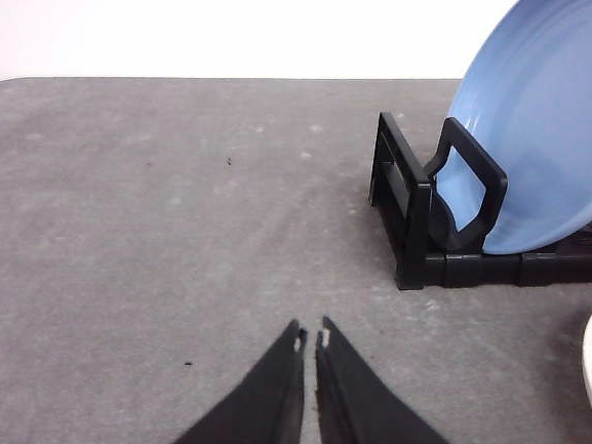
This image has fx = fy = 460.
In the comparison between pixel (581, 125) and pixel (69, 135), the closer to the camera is pixel (581, 125).
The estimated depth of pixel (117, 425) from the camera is 226mm.
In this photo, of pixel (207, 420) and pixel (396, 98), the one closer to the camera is pixel (207, 420).
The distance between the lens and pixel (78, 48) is 674mm.
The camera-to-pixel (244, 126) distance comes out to 548mm.
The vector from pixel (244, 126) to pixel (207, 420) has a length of 493mm.
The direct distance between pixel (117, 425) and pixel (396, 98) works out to 543mm.
